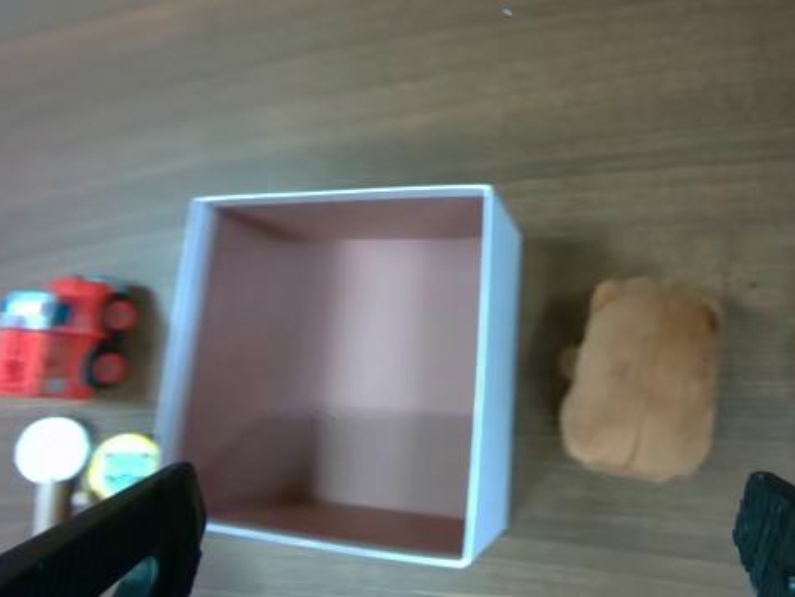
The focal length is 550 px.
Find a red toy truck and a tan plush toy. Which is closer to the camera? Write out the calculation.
Red toy truck: at (65, 324), depth ≈ 40.1 cm
Tan plush toy: at (638, 412), depth ≈ 27.0 cm
Compare the depths: 27.0 < 40.1
Closer to the camera: tan plush toy
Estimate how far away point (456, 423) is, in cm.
36.7
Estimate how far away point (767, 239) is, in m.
0.345
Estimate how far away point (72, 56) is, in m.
0.530
